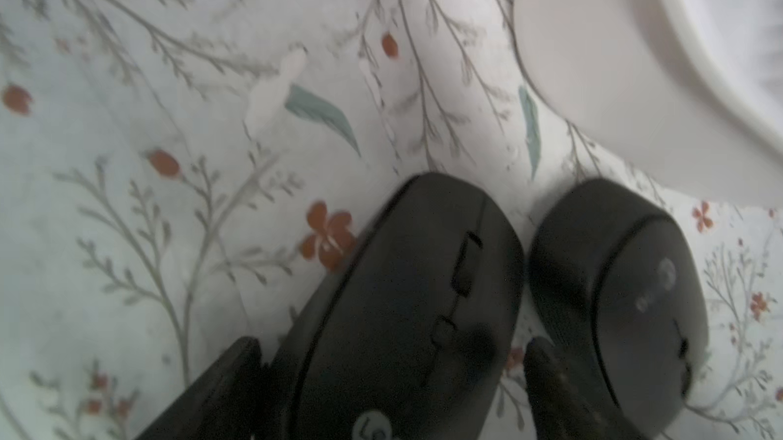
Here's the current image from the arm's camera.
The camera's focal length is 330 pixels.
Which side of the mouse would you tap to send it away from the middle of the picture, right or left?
left
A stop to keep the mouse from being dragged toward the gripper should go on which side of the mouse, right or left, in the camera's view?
left
